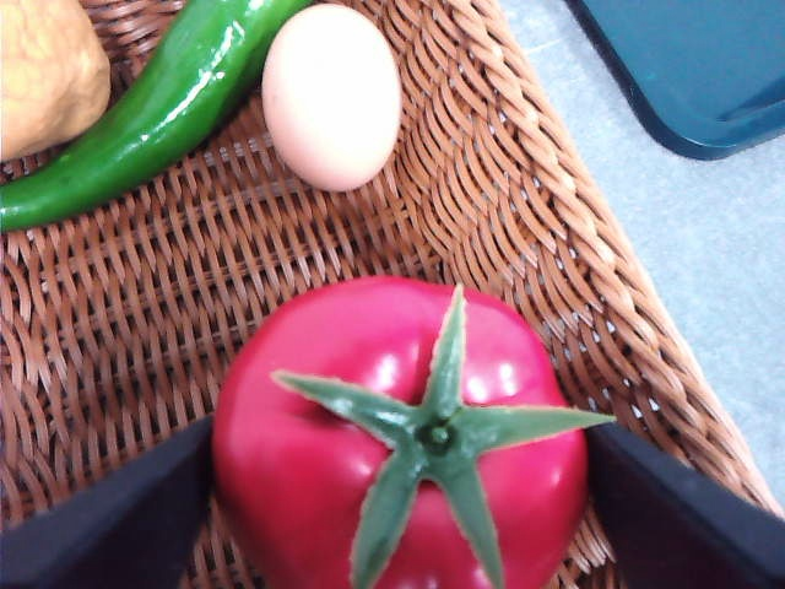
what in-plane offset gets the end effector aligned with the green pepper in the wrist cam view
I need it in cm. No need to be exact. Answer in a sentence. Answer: Shift it 8 centimeters left and 7 centimeters up.
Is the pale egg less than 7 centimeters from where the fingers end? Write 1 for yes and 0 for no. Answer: 0
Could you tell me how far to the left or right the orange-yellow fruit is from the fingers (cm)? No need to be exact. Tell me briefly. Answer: About 10 centimeters left.
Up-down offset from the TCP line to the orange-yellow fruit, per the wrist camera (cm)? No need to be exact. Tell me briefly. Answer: 8 centimeters up relative to the gripper axis.
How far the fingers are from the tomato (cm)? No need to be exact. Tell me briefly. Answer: approx 3 centimeters
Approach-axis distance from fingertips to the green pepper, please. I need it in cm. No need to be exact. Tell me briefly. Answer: Estimated 8 centimeters.
